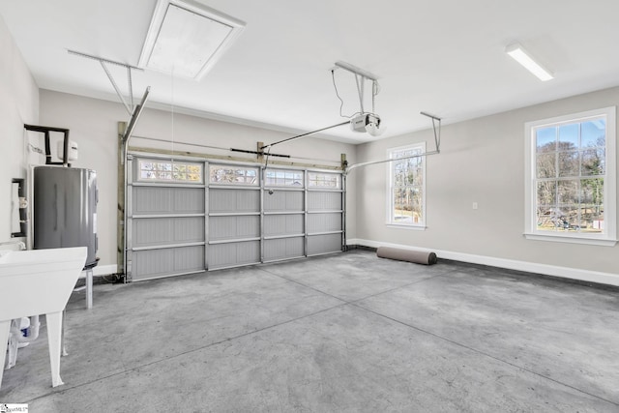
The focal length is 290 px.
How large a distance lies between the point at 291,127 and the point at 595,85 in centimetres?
522

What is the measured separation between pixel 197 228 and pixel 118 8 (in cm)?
380

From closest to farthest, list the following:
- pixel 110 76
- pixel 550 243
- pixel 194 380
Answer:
1. pixel 194 380
2. pixel 110 76
3. pixel 550 243

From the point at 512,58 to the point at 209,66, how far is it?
3656mm

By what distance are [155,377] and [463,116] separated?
6329mm

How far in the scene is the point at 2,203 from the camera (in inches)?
108

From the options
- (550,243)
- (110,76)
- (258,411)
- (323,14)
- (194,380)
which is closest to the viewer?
(258,411)

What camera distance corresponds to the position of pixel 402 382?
7.00ft

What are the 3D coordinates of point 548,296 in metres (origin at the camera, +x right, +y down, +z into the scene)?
(3.38, 1.27, 4.10)

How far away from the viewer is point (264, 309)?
3.64m

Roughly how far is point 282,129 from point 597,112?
18.3 feet

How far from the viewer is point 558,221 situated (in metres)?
4.94

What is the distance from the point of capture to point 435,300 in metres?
3.98

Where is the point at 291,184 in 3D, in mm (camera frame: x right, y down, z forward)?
(-434, -540, 7055)

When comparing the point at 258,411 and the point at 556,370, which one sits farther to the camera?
the point at 556,370

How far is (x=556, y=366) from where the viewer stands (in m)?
2.35

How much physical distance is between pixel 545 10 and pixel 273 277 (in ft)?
16.1

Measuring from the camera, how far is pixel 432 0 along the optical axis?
248cm

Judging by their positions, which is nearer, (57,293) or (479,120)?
(57,293)

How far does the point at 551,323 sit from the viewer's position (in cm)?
320

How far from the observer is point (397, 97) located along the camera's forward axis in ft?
15.5

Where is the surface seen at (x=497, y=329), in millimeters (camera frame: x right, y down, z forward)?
(1974, 1289, 3051)

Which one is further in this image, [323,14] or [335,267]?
[335,267]
